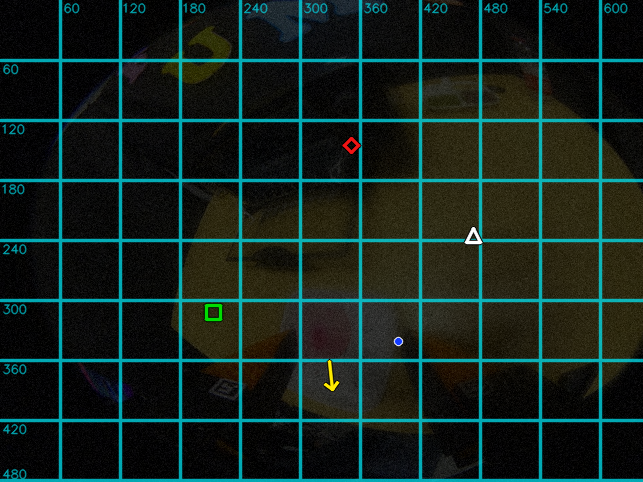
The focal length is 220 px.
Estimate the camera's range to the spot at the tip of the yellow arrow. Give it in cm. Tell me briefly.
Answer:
Maybe 20.4 cm.
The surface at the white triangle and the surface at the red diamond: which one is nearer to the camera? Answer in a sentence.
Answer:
The nearer one is the surface at the white triangle.
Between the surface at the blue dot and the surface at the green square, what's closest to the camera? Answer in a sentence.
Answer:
The surface at the blue dot sits closer.
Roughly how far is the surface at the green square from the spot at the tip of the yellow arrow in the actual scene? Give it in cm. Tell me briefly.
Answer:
About 33.1 cm, straight-line.
